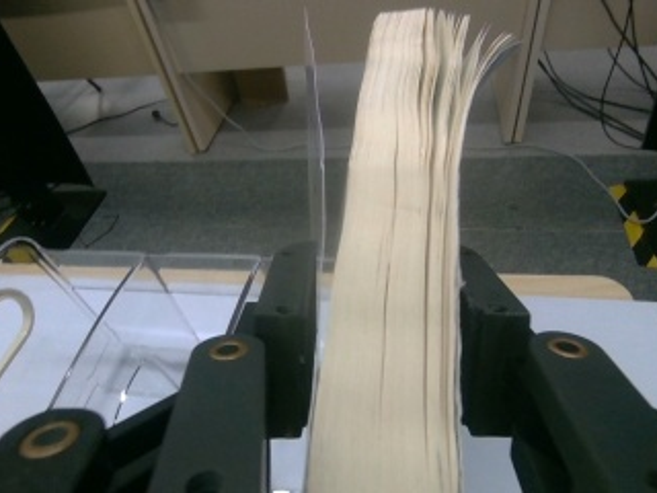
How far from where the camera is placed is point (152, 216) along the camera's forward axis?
151.4 cm

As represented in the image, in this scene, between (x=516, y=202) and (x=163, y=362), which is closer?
(x=163, y=362)

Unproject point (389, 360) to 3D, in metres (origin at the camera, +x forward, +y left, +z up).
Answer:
(0.075, -0.010, -0.019)

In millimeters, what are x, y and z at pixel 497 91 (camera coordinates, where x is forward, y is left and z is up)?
(1635, -624, 572)

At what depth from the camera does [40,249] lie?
29.5cm

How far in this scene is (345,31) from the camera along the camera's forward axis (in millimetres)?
1338

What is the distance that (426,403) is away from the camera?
71 millimetres

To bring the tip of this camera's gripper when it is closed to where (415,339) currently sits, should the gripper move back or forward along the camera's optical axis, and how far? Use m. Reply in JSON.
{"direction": "back", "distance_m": 0.036}

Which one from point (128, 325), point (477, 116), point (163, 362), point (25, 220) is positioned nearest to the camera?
point (128, 325)

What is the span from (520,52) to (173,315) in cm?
137.5

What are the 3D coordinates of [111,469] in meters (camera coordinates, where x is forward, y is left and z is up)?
(0.059, 0.029, -0.030)

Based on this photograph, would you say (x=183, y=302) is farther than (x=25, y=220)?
No

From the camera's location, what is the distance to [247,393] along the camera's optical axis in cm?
6.1

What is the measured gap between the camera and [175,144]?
1800 mm

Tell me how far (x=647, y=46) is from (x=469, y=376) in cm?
157.0

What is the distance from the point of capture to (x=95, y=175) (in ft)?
5.696

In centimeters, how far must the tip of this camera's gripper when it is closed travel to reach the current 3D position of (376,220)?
2.8

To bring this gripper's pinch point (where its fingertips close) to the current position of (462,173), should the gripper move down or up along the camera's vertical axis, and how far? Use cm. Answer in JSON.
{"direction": "up", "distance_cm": 24.9}

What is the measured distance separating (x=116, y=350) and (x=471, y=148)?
1496mm

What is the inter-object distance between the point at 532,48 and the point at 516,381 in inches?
58.56

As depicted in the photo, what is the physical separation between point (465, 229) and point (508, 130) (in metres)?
0.466

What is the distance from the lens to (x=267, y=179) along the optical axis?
1575 mm

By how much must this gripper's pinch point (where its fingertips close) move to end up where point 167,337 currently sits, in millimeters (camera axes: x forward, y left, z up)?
(202, 123, -58)

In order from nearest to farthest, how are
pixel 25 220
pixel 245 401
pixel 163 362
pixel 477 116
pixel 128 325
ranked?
1. pixel 245 401
2. pixel 128 325
3. pixel 163 362
4. pixel 25 220
5. pixel 477 116

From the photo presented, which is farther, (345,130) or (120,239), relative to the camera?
(345,130)

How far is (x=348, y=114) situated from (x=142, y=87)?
3.583ft

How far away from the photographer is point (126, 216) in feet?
5.027
